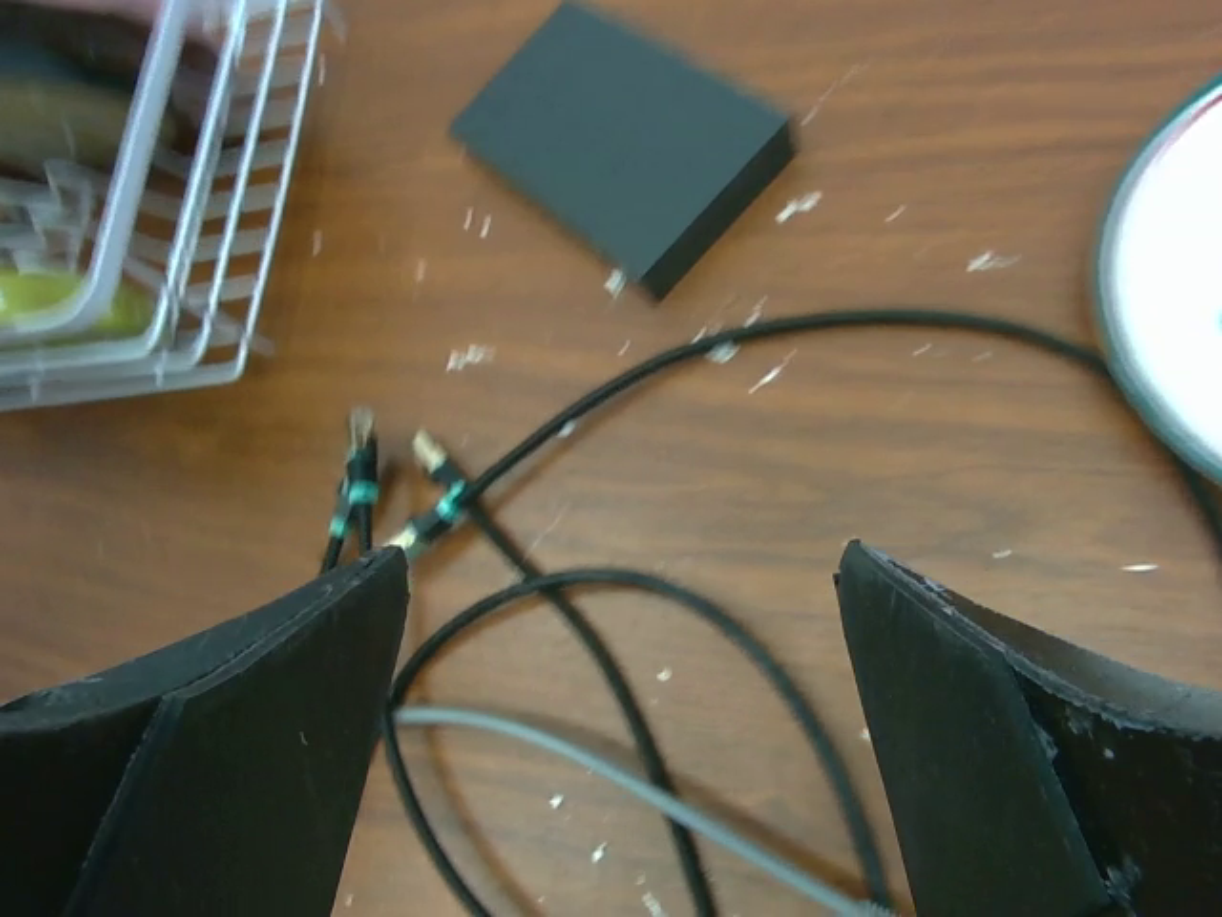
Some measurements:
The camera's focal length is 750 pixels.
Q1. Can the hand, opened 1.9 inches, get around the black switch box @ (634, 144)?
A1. No.

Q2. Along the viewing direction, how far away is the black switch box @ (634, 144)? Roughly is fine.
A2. ~14 inches.

